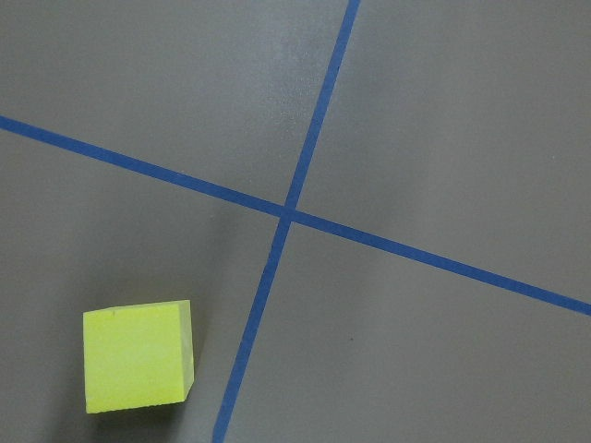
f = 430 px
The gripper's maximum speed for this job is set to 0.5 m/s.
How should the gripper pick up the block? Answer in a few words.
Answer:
Grip gently on opposite sides.
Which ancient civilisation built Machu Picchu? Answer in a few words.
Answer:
The Inca civilisation
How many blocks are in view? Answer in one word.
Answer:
One
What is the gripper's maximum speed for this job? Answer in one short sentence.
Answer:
The gripper's maximum speed is 0.5 m/s.
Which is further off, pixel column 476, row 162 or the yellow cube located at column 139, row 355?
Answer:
Pixel column 476, row 162.
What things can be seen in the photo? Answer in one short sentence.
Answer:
A yellow-green block and crossing blue lines on a grey surface.
